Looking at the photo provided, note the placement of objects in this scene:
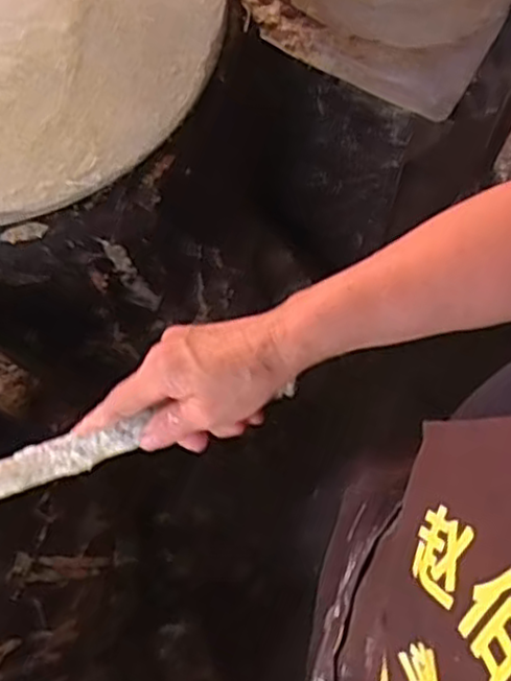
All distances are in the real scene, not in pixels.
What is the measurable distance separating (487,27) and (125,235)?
50.3 centimetres

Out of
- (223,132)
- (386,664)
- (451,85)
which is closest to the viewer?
(386,664)

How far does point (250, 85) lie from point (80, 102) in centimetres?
44.3

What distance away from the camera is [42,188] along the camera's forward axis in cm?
51.6

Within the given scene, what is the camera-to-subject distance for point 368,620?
0.388 m

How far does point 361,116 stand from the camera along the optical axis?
0.830m

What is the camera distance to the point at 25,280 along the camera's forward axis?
0.595 meters

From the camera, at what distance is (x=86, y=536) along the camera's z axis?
2.688 ft

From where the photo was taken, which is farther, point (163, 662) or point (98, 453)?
point (163, 662)

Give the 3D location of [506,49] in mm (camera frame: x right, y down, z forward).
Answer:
(361, -420, 1003)

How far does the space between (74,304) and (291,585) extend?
32.00 inches

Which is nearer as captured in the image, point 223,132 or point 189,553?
point 223,132

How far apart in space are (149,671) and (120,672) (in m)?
0.040

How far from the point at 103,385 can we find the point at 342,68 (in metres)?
0.445

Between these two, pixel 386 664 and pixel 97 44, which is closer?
pixel 386 664

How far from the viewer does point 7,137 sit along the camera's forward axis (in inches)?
20.81

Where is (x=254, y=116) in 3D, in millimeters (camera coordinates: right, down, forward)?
(-1, -303, 970)

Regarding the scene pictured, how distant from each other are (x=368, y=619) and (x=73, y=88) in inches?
16.10

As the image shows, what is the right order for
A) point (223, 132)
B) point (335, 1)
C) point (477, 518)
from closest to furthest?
point (477, 518) → point (335, 1) → point (223, 132)

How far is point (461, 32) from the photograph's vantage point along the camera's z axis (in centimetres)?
77.3

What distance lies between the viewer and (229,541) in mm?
1302

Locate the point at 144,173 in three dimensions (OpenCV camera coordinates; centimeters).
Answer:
(-8.0, -12.2, 53.3)

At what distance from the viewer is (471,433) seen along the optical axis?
289 millimetres
